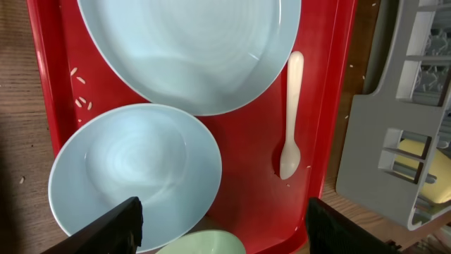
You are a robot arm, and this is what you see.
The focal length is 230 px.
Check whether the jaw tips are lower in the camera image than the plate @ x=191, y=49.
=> yes
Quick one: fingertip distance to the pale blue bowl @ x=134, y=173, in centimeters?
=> 13.6 centimeters
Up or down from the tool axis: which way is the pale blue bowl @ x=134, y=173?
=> down
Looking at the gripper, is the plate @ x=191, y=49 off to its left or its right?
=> left
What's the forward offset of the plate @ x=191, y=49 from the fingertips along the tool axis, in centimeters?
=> 13.8 centimeters
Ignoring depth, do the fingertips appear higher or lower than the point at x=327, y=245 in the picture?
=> higher
